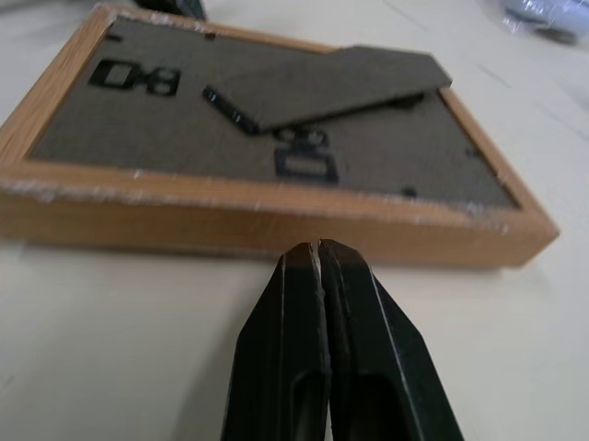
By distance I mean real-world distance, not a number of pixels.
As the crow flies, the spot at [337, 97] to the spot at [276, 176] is 6 centimeters.
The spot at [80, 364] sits 9 centimeters from the camera.
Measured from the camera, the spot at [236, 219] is 10 centimeters away.
